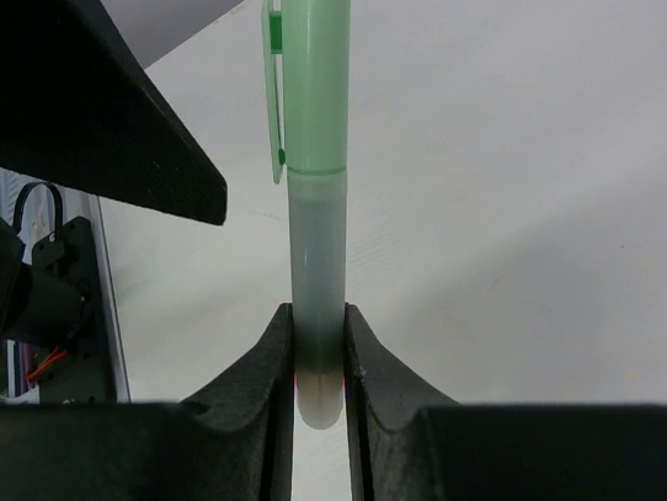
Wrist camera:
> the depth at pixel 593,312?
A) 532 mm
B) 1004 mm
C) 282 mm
C
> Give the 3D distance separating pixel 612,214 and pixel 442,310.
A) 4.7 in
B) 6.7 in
A
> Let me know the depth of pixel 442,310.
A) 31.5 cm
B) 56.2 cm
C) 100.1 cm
A
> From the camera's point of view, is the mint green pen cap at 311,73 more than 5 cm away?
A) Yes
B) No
A
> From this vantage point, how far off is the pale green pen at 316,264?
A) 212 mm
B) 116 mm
B
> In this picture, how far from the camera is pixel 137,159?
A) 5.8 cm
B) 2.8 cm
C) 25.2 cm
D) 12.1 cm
D
